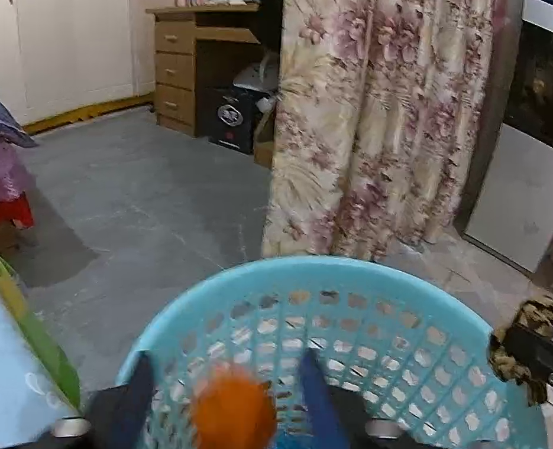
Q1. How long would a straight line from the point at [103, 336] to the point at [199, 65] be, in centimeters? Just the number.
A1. 145.7

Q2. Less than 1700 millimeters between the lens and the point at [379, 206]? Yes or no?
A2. yes

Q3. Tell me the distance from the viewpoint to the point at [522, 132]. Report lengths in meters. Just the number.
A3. 1.073

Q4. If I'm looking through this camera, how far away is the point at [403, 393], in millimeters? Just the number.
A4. 278

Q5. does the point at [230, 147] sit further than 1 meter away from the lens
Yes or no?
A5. yes

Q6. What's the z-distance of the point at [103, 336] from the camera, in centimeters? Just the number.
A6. 77.7

